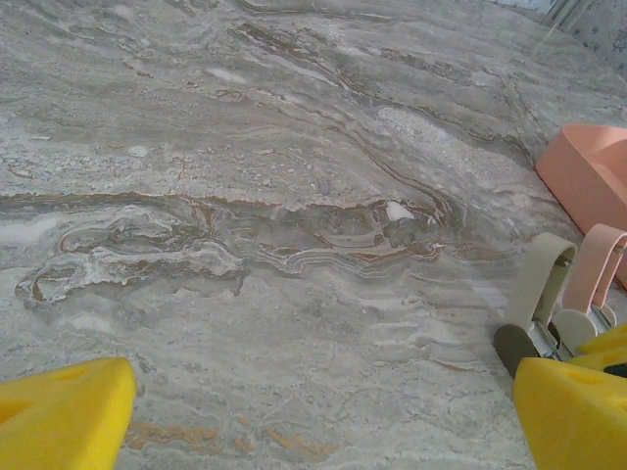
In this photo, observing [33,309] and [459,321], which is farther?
[459,321]

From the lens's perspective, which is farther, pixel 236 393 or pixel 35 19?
pixel 35 19

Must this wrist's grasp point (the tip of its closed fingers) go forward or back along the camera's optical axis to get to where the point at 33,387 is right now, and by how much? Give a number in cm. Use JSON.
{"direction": "back", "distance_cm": 1.9}

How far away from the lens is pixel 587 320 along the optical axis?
23.5cm

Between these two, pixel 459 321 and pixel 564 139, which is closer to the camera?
pixel 459 321

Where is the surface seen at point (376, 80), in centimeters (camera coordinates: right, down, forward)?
(5.8, -15.5, 38.4)

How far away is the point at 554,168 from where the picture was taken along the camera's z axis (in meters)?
0.348

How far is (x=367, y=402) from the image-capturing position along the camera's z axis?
19.2 cm

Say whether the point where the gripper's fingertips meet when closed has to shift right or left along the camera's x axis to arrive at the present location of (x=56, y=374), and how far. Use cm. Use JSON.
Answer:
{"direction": "left", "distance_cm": 5.6}

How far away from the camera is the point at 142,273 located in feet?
0.645

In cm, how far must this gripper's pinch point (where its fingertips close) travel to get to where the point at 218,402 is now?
10.0

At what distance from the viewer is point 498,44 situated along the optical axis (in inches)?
21.71

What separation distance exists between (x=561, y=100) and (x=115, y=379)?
58.8 centimetres

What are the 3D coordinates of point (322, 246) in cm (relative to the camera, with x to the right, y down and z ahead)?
(0.3, 0.7, 24.1)

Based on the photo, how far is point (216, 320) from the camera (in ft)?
0.635

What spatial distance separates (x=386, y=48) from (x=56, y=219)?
377 millimetres

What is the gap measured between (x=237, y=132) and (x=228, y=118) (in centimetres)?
1.5

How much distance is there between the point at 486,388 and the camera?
0.709 feet

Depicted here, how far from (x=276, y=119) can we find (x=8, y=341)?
218mm

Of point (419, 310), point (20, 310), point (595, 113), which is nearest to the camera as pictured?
point (20, 310)

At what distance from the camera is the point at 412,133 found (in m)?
0.346

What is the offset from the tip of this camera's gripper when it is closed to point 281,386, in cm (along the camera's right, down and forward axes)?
(-1.9, 3.7, 9.1)

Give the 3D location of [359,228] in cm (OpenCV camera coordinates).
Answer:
(2.7, -0.5, 25.9)

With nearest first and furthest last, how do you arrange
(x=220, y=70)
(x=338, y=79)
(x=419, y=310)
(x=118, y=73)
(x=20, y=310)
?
(x=20, y=310), (x=419, y=310), (x=118, y=73), (x=220, y=70), (x=338, y=79)

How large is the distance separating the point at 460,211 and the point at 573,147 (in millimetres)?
125

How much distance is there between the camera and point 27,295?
17.5 cm

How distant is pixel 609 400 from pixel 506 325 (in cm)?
17.6
